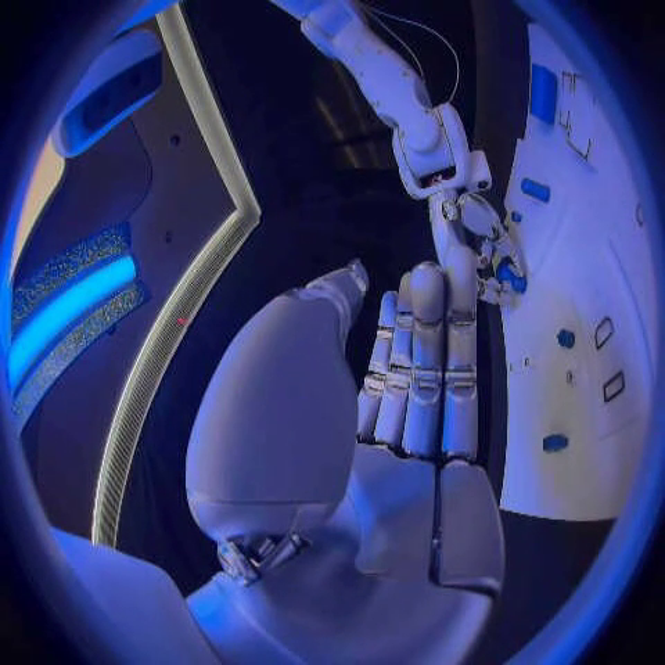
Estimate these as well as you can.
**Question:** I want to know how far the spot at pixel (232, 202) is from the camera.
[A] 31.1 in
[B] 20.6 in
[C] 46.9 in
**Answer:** [C] 46.9 in

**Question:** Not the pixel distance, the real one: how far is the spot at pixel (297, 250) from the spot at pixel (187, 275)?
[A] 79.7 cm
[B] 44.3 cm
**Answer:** [A] 79.7 cm

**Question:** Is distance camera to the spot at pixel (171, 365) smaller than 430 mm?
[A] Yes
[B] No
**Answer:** [B] No

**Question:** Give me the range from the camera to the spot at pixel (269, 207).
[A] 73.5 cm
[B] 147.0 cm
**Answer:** [B] 147.0 cm

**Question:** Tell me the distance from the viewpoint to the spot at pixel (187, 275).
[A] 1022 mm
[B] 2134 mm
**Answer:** [A] 1022 mm

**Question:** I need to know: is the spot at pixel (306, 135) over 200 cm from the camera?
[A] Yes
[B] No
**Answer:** [B] No

